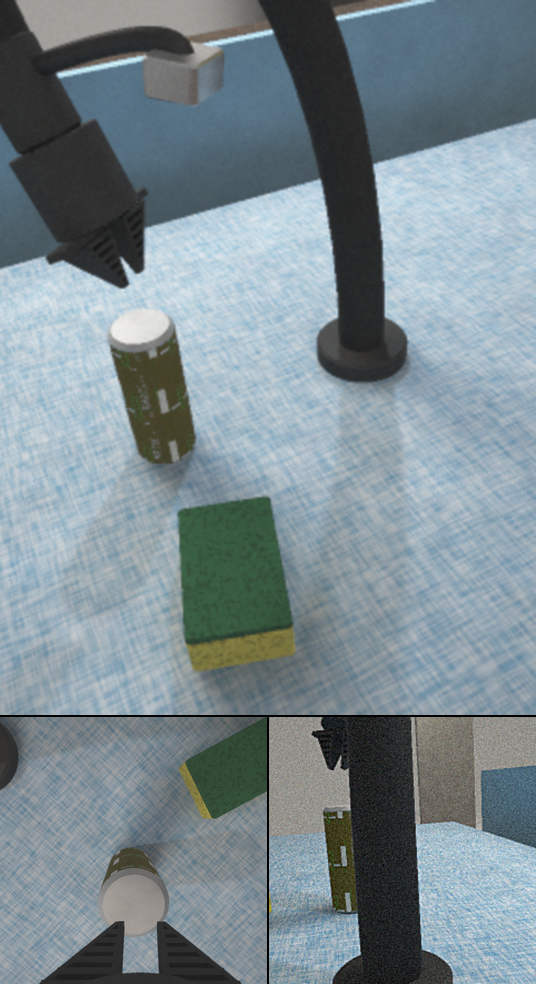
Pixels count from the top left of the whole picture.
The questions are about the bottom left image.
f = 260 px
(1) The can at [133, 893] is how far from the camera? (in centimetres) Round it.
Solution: 18
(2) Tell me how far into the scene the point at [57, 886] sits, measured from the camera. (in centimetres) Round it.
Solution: 32
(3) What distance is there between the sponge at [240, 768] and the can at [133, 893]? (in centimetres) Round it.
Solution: 18
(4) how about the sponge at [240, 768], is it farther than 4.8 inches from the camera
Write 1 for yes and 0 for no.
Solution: 1
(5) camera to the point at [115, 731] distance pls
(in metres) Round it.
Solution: 0.30
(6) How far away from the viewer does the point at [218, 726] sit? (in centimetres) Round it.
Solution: 30
